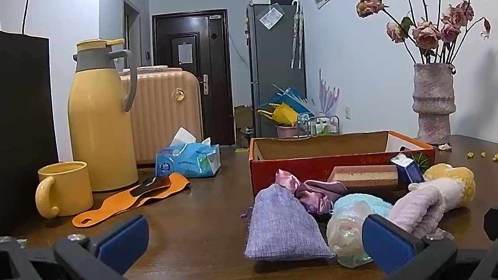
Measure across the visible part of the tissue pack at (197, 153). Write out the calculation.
Real size ≈ 13.4 cm
Opposite edges: (159, 151), (219, 155)
Size in the image = √((219 − 159)² + (155 − 151)²) = 60 px
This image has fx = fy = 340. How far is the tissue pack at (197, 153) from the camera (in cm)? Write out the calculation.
Depth = focal length × real size ÷ size in the image = 340 × 13.4 ÷ 60 = 75.9 cm
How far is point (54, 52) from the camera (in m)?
2.67
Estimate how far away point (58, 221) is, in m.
0.46
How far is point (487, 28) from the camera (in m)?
0.75
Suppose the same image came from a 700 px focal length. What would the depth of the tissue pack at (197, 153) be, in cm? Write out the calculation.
Depth = focal length × real size ÷ size in the image = 700 × 13.4 ÷ 60 = 156.3 cm
